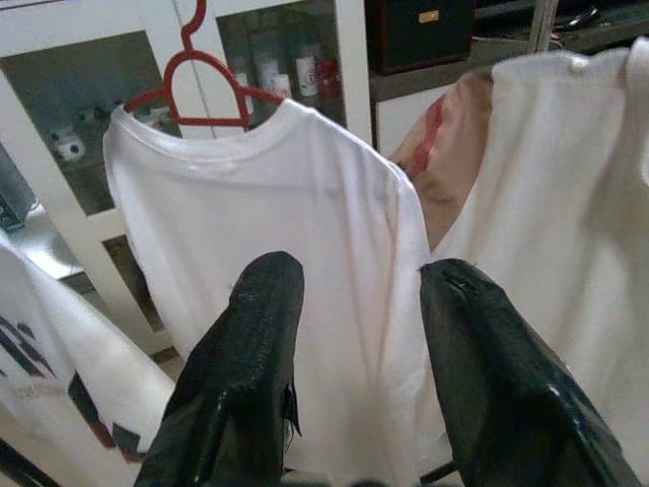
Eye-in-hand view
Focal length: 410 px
What's the depth of the spot at (262,330) in this frame? Answer in inches. Digits only.
=> 2.7
Give me the depth of the spot at (338,99). Answer in inches. Digits only.
=> 35.9
Give me the depth of the spot at (379,255). Answer in inches. Digits only.
=> 13.5
Tell me the distance between the spot at (393,23) and the spot at (460,308). Answer in inches. Digits only.
=> 38.3
Depth estimate for the spot at (460,308), please. Answer in inches. Digits only.
=> 3.0
Give an estimate of the distance between the spot at (379,255) and the spot at (349,151). Answer in inches. Digits only.
=> 3.5
